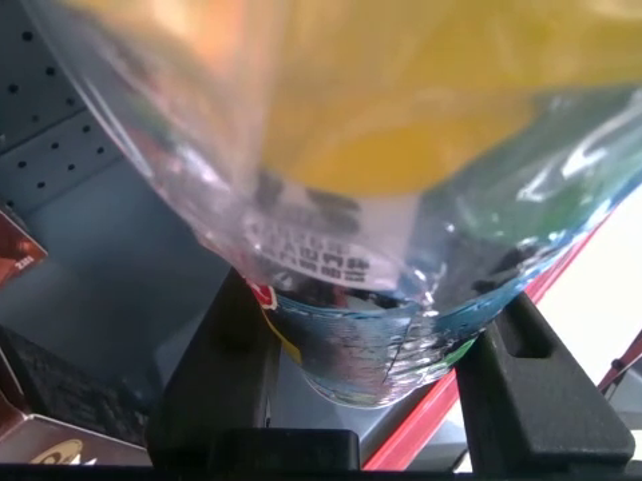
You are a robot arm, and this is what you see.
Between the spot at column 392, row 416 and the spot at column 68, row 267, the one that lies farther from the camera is the spot at column 68, row 267.
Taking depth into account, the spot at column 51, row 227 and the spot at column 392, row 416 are 26.2 centimetres apart.
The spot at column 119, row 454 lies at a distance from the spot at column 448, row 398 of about 18.1 centimetres.
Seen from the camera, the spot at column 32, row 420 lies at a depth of 11.2 centimetres.
